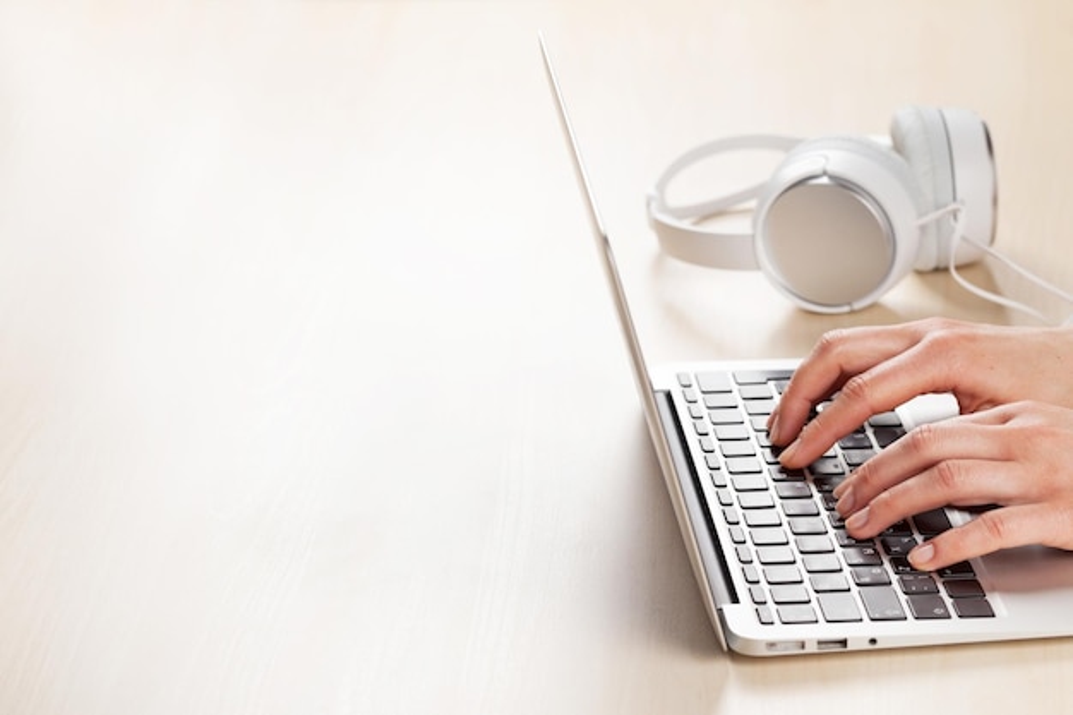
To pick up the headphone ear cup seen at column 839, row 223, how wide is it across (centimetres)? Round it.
roughly 8 cm
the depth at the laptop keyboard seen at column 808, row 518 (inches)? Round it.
roughly 42 in
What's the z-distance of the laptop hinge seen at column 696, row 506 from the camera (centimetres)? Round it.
roughly 108 cm
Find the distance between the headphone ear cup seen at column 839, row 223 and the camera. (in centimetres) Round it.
roughly 123 cm
